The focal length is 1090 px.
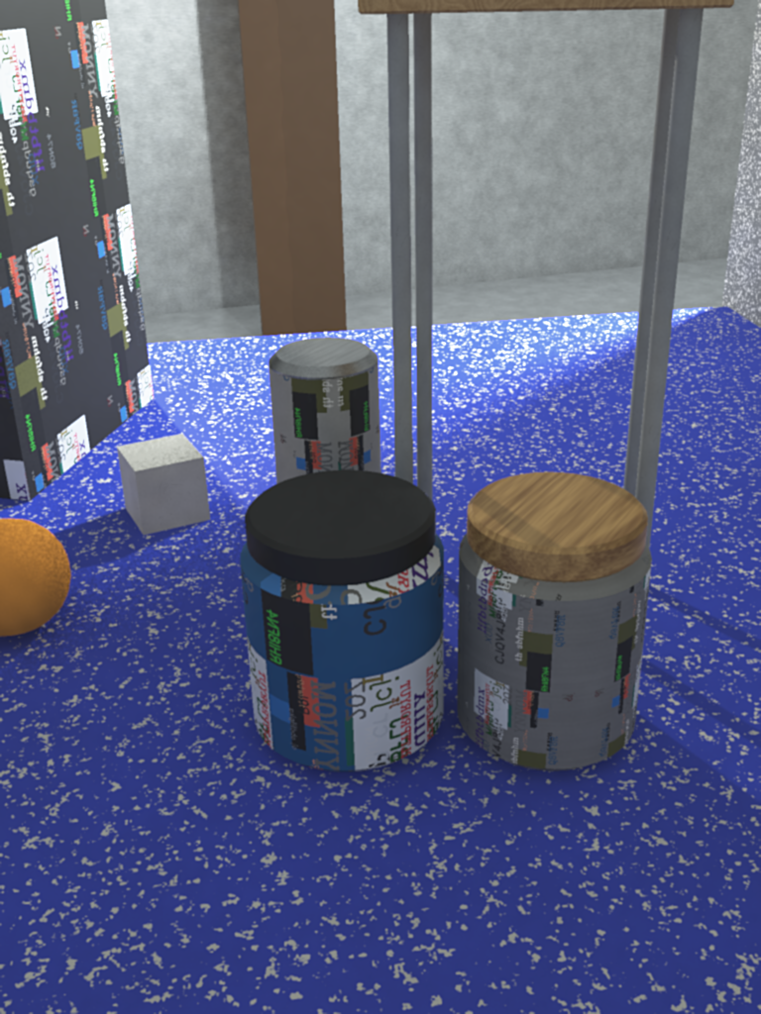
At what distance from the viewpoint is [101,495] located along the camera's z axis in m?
0.695

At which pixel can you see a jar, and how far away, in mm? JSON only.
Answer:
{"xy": [552, 619], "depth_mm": 410}

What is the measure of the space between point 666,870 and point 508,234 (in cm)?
368.6

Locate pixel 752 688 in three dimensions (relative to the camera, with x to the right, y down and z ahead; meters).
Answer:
(0.170, 0.083, 0.496)

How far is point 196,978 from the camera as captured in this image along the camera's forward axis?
0.360 metres

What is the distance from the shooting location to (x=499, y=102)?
368.5 cm

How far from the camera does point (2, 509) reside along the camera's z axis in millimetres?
680

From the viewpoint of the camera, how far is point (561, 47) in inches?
144.24

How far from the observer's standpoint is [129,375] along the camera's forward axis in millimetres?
806

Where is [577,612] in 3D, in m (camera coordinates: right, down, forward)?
(0.074, 0.040, 0.408)

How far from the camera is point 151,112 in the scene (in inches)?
133.52

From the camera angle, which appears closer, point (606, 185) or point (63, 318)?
point (63, 318)

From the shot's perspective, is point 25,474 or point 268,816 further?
point 25,474

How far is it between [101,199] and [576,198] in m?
3.411

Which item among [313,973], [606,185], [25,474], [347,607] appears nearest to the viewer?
[313,973]

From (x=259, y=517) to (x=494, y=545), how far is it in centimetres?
9.4

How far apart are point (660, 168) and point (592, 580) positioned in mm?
202

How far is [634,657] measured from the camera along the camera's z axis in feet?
1.427
